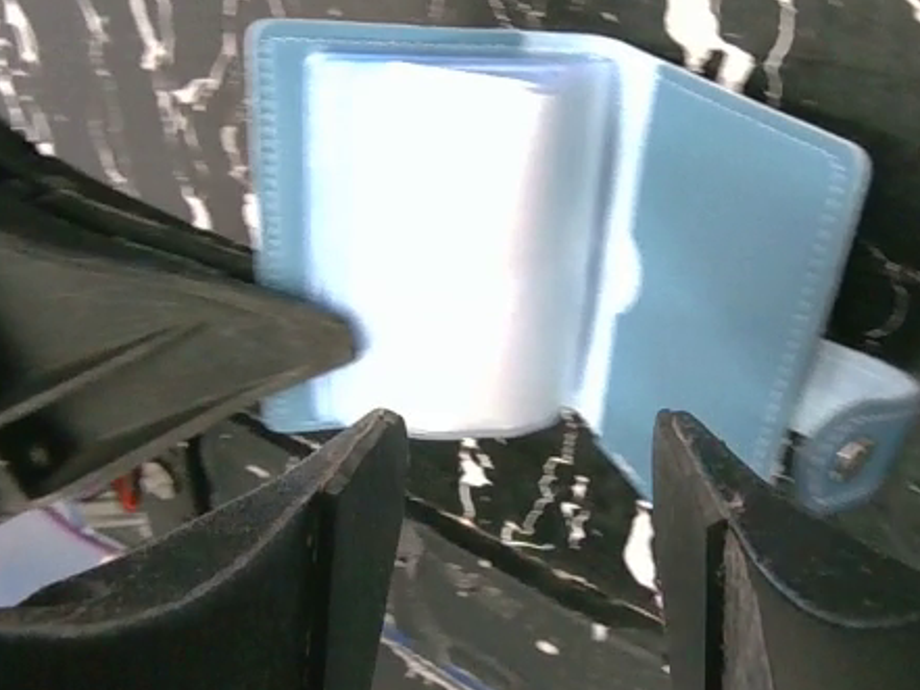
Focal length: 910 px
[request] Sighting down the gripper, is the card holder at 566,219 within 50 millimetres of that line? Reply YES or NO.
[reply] YES
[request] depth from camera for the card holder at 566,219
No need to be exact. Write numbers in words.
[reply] Two hundred eleven millimetres
